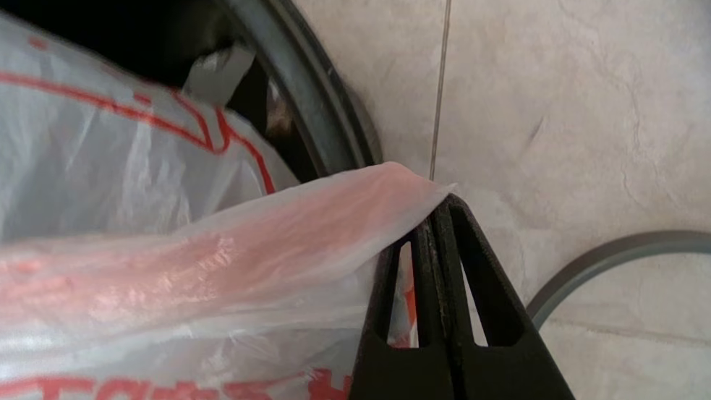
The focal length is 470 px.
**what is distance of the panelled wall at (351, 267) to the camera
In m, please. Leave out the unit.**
Can't see any panelled wall

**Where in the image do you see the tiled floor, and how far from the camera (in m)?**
(592, 103), 0.328 m

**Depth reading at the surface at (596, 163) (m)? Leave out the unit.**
0.335

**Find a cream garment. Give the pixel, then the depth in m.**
Not found

